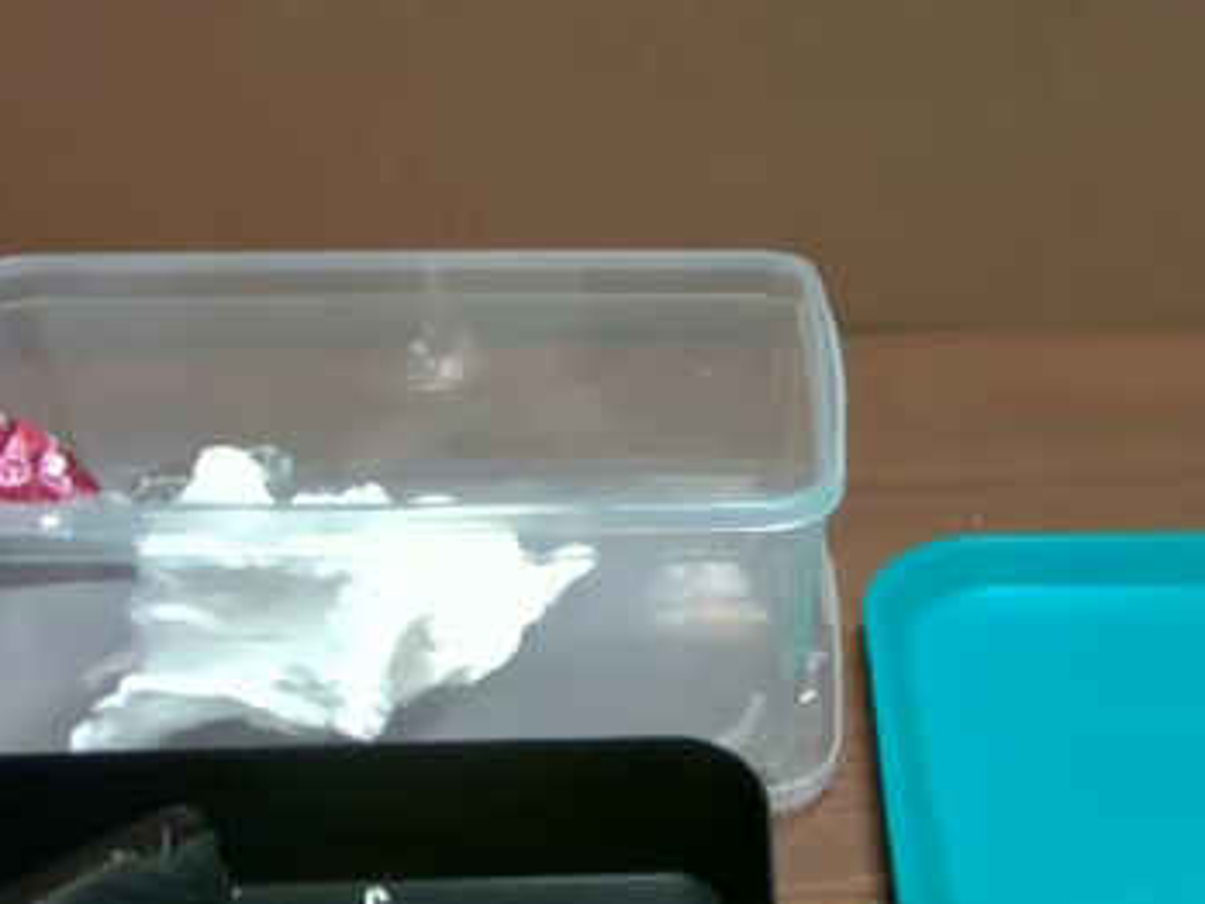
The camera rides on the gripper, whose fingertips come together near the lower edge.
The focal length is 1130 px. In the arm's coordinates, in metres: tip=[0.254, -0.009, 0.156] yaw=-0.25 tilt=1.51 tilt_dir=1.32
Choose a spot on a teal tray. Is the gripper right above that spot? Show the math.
Teal tray: at (1168, 702)
Spot straight below the gripper: below the picture
Gap right in the picture ≈ 0.130 m
Gap up in the picture ≈ 0.210 m
Picture right, in the arm's axes = (cos(yaw), sin(yaw)) = (cos(-0.25), sin(-0.25)) = (0.969, -0.247)
Picture up, in the arm's axes = (-sin(yaw), cos(yaw)) = (0.247, 0.969)
Move = gap right × picture right + gap up × picture up = 0.130 × (0.969, -0.247) + 0.210 × (0.247, 0.969) = (0.178, 0.171) m
Goal = tip + move = (0.254, -0.009) + (0.178, 0.171) = (0.432, 0.162) m
Length of the move = √(0.178² + 0.171²) = 0.247 m
Lined up (within 0.02 m)? 0.247 ≥ 0.02, so no
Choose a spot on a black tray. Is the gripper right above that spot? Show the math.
Black tray: at (595, 847)
Spot straight below the gripper: below the picture
Gap right in the picture ≈ -0.044 m
Gap up in the picture ≈ 0.143 m
Picture right, in the arm's axes = (cos(yaw), sin(yaw)) = (cos(-0.25), sin(-0.25)) = (0.969, -0.247)
Picture up, in the arm's axes = (-sin(yaw), cos(yaw)) = (0.247, 0.969)
Move = gap right × picture right + gap up × picture up = -0.044 × (0.969, -0.247) + 0.143 × (0.247, 0.969) = (-0.007, 0.149) m
Goal = tip + move = (0.254, -0.009) + (-0.007, 0.149) = (0.247, 0.140) m
Length of the move = √((-0.007)² + 0.149²) = 0.149 m
Lined up (within 0.02 m)? 0.149 ≥ 0.02, so no
